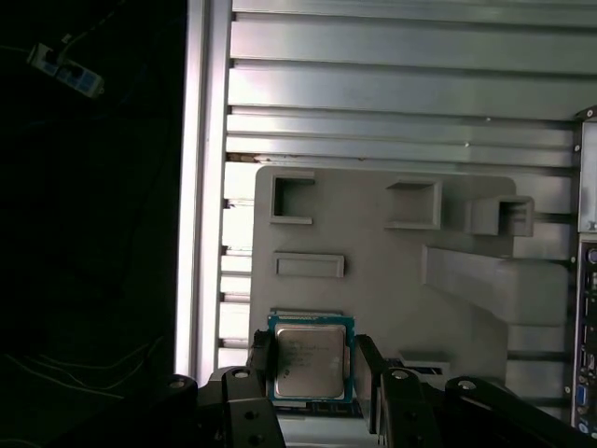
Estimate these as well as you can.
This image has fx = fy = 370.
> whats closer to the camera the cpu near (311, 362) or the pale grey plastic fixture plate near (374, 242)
The cpu
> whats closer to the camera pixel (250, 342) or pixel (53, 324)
Pixel (250, 342)
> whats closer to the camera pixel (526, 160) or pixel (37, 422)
Pixel (526, 160)
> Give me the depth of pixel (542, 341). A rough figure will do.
31 cm
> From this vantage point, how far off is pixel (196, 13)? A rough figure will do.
31 cm
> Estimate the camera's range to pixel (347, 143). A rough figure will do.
31 cm
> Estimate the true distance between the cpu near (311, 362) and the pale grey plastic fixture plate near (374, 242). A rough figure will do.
17 cm
